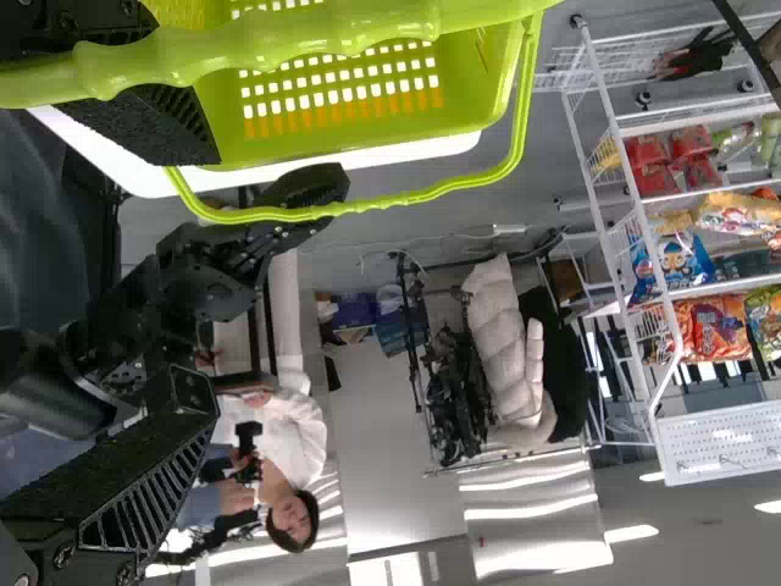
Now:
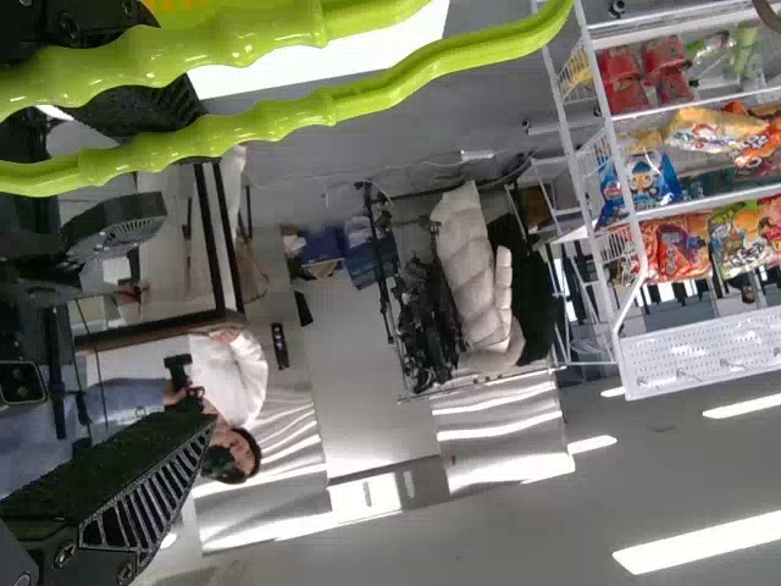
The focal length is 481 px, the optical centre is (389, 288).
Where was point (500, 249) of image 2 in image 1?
[532, 321]
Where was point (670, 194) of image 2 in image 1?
[703, 274]
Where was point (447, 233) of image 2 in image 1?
[478, 304]
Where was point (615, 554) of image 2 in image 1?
out of view
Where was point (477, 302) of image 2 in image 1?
[508, 374]
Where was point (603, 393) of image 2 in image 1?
[641, 477]
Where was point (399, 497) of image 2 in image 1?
[422, 579]
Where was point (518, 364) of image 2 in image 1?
[549, 440]
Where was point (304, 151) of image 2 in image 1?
[342, 222]
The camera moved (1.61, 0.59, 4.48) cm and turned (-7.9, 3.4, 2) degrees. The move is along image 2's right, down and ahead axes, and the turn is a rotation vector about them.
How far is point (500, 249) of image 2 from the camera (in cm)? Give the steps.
In image 1: (532, 321)
Lens distortion: small
With the camera's turn undone = (532, 321) rotated by (7.9, -3.4, -2) degrees = (501, 250)
Shift in x = 501 − 500 = 1 px, too small to triangulate
Depth ≈ 322.1 cm
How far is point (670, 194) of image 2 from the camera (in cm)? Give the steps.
In image 1: (703, 274)
Lens distortion: small
With the camera's turn undone = (703, 274) rotated by (7.9, -3.4, -2) degrees = (666, 198)
Shift in x = 666 − 670 = -4 px, too small to triangulate
Depth ≈ 148.0 cm
